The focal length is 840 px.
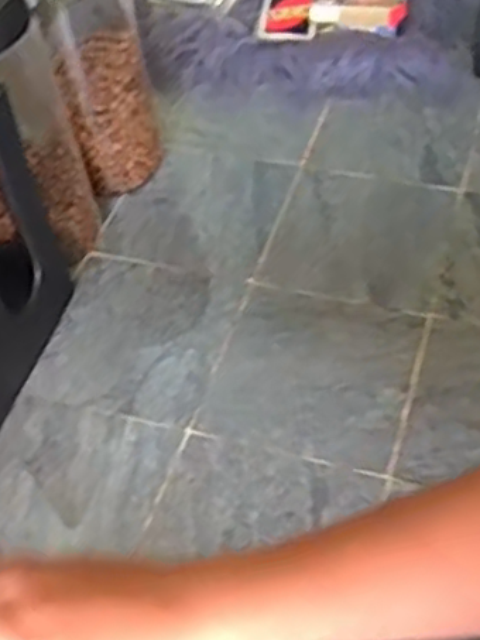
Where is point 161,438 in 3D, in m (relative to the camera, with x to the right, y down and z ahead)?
(-0.057, 0.087, 0.615)

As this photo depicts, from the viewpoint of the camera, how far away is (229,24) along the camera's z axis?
0.910 meters

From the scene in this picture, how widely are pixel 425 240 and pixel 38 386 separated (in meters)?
0.342

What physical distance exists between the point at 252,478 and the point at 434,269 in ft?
0.805

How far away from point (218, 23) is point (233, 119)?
0.435 ft

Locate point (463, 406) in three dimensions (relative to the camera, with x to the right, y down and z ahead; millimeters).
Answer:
(164, 63, 604)

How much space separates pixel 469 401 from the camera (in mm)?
606

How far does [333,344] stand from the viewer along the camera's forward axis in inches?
25.83

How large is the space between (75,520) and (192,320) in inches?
7.48

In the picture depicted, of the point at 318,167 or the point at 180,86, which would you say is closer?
the point at 318,167

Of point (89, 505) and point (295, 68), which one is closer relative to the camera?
point (89, 505)

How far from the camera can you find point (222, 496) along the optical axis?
575 millimetres

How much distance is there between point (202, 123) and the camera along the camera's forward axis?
85.0 cm

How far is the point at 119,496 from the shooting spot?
587 mm

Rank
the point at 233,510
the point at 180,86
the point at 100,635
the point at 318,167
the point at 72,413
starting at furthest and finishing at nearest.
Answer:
the point at 180,86 → the point at 318,167 → the point at 72,413 → the point at 233,510 → the point at 100,635

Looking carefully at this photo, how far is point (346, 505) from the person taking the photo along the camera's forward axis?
1.847ft

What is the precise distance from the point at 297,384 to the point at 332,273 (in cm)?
11.5

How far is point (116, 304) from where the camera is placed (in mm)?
704

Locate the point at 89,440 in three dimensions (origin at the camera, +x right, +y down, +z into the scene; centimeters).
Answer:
(-11.0, 8.9, 62.2)

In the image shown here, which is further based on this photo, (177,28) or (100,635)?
(177,28)

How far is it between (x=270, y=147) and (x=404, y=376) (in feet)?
0.970

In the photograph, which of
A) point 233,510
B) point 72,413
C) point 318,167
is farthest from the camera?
point 318,167

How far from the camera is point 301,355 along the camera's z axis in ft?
2.127
